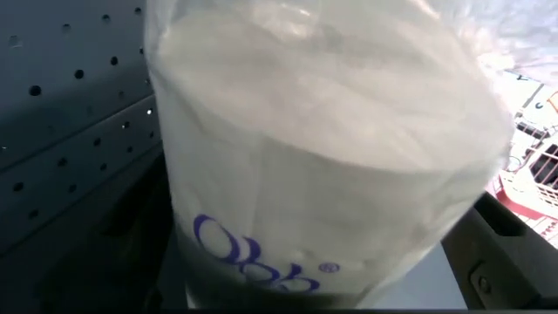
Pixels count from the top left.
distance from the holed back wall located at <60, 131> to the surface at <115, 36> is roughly 0.068 meters
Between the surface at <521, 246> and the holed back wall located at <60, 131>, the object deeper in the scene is the holed back wall located at <60, 131>.
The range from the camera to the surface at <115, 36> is 0.180 meters.
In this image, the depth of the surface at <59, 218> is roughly 0.190 meters.
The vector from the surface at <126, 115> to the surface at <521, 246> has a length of 0.235 meters.
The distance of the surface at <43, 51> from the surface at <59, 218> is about 0.108 meters.
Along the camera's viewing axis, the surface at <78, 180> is 0.195 meters out.
